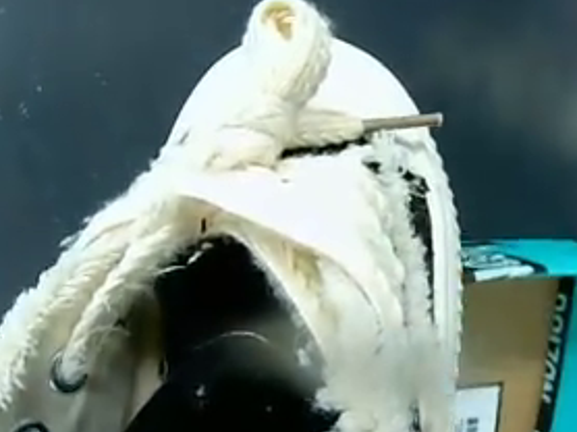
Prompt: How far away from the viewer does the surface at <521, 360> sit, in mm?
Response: It's about 372 mm away.

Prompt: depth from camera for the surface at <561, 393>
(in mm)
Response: Somewhere near 336 mm.

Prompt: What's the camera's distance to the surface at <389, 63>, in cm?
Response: Approximately 37.5 cm.

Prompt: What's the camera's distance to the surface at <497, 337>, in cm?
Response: The surface at <497, 337> sits about 37.4 cm away.

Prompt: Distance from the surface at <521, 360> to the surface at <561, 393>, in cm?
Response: About 5.4 cm, straight-line.

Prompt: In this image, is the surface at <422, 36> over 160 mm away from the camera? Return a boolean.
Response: true

